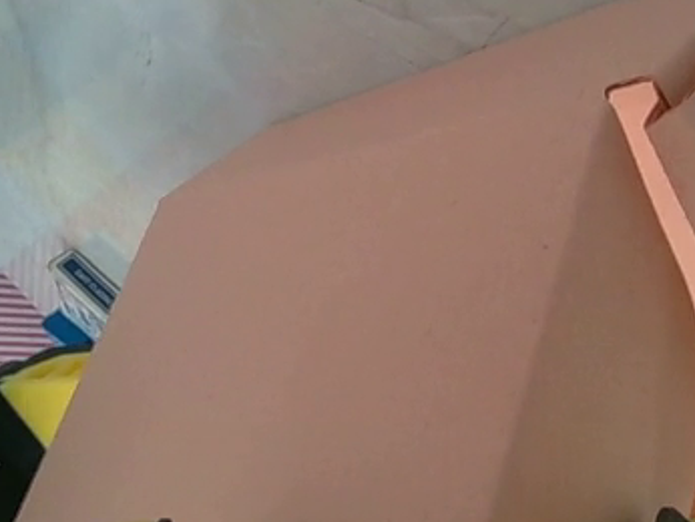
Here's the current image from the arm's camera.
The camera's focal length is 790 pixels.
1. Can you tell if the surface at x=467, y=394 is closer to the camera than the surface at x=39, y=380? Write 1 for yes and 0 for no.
1
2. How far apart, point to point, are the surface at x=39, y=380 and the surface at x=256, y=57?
Roughly 10.9 cm
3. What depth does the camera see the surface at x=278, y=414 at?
Roughly 11.3 cm
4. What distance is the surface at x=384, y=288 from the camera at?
Roughly 10.7 cm
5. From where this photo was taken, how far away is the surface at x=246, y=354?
Roughly 12.8 cm
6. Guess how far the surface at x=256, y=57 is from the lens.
Roughly 20.4 cm
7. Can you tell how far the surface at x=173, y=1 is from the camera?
Roughly 21.3 cm
